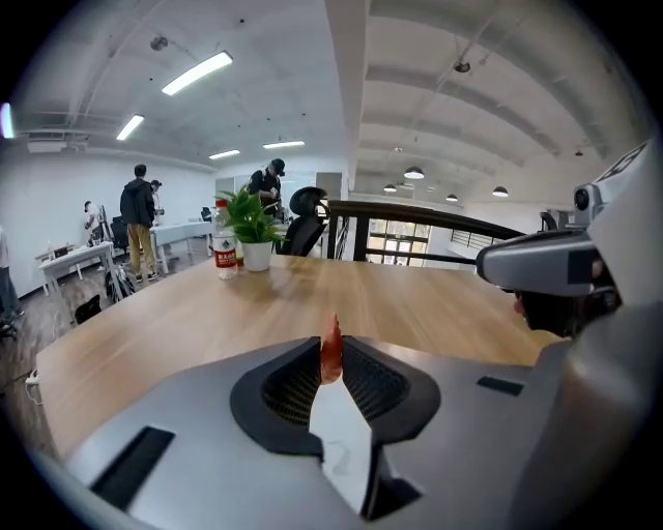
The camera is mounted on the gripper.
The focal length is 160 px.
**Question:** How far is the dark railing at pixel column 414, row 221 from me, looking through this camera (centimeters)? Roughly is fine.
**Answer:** 70 cm

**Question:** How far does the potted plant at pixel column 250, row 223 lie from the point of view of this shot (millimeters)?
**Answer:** 412 mm

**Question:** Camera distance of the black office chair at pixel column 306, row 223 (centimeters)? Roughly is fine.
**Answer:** 76 cm

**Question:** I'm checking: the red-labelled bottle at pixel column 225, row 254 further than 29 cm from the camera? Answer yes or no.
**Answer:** yes

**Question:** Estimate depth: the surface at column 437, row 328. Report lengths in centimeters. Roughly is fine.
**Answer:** 26 cm

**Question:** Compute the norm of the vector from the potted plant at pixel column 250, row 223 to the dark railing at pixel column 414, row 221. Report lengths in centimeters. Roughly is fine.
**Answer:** 71 cm

